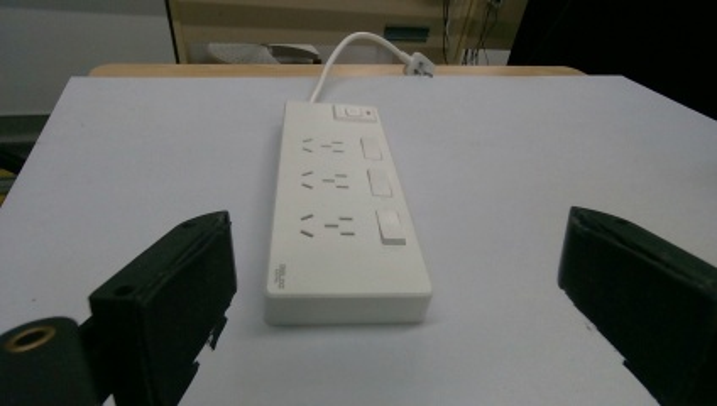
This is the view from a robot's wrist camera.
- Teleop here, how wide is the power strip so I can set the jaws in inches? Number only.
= 3.3
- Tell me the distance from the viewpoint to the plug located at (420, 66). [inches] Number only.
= 20.0
